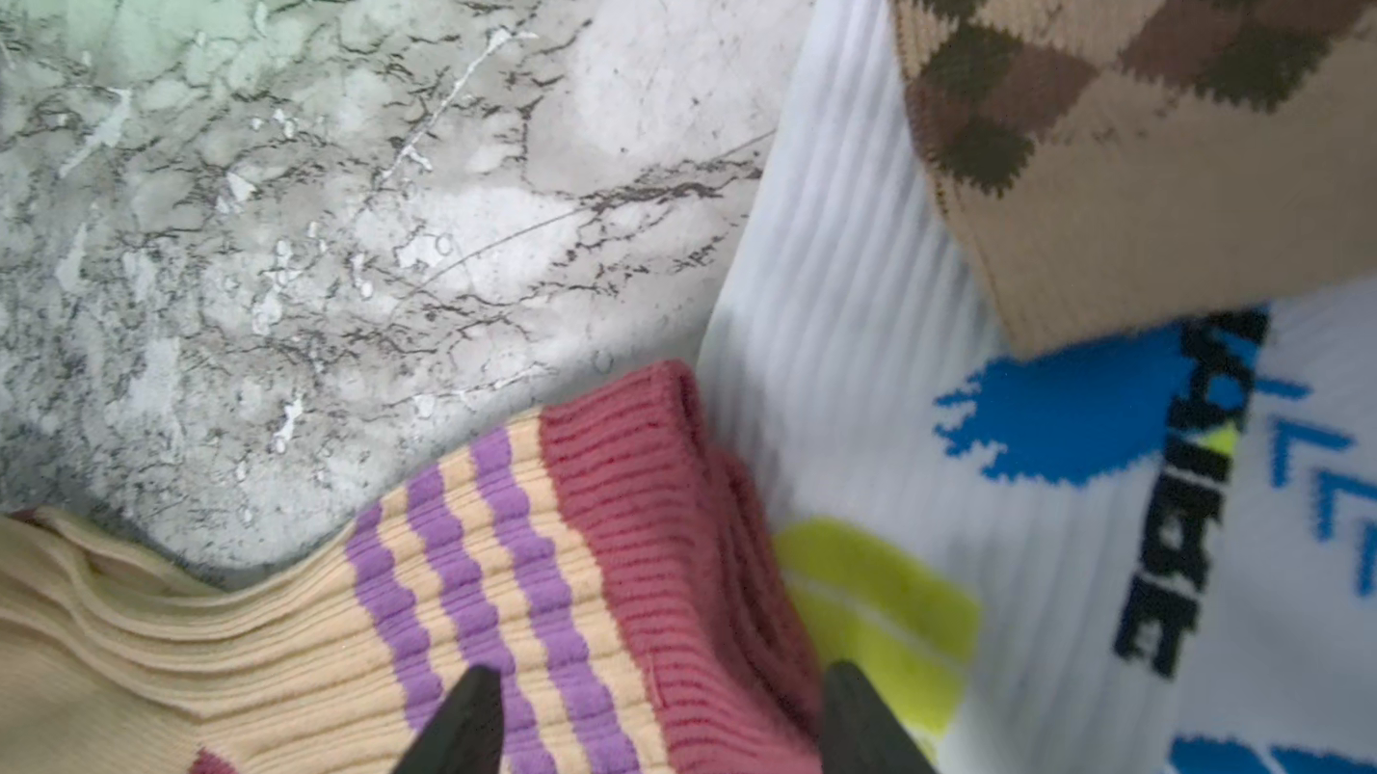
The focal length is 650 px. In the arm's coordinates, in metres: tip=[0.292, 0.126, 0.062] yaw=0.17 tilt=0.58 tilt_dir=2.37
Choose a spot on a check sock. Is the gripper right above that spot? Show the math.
Check sock: pixel (155, 728)
Where the gripper would land: (723, 621)
Offset right in the image ≈ -0.190 m
Offset up in the image ≈ -0.066 m
Image right, in the arm's axes = (cos(yaw), sin(yaw)) = (cos(0.17), sin(0.17)) = (0.986, 0.169)
Image up, in the arm's axes = (-sin(yaw), cos(yaw)) = (-0.169, 0.986)
Move = offset right · image right + offset up · image up = -0.190 · (0.986, 0.169) + (-0.066) · (-0.169, 0.986) = (-0.176, -0.097) m
Goal = tip + move = (0.292, 0.126) + (-0.176, -0.097) = (0.116, 0.029) m
Distance to move = √((-0.176)² + (-0.097)²) = 0.201 m
Lined up (within 0.02 m)? 0.201 ≥ 0.02, so no
